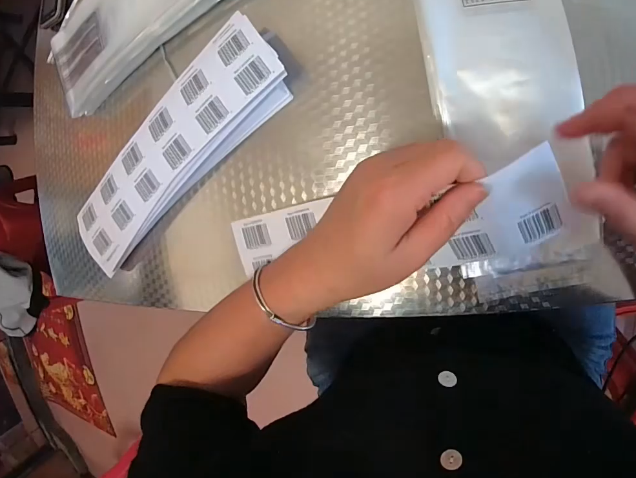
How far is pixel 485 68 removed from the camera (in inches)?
9.52

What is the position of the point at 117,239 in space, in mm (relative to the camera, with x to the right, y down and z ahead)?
(-196, 3, 352)

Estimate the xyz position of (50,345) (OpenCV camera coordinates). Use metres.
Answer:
(-1.154, 0.463, 1.367)

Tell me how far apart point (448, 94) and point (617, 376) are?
548mm

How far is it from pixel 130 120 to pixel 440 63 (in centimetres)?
29.9

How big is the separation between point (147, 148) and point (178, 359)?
177 mm

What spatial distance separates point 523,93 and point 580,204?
0.375ft

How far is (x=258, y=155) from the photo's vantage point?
42.17 inches

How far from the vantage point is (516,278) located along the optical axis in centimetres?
27.3

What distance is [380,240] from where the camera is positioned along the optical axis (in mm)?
197

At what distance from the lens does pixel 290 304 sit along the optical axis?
237 millimetres

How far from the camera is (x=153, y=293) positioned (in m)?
1.770

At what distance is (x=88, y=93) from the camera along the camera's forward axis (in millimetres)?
332

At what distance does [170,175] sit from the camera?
31.6 centimetres

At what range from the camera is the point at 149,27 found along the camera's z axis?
0.962 feet

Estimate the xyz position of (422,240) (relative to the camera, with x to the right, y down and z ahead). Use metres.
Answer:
(0.055, 0.001, 0.202)
